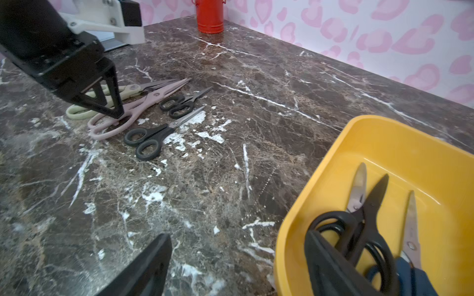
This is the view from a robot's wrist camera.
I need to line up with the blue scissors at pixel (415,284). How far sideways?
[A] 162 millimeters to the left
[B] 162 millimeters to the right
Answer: [B]
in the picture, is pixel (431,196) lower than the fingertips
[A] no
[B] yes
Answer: [A]
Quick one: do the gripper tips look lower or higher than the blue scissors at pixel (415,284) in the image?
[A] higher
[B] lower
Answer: [A]
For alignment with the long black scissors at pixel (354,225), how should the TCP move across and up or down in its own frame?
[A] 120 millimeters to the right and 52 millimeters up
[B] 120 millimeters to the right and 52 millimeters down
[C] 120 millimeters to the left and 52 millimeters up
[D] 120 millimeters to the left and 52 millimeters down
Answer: [B]
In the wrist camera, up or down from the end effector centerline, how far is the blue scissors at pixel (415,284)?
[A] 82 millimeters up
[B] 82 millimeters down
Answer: [B]
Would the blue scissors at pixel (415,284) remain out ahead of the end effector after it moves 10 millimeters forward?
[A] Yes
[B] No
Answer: [A]
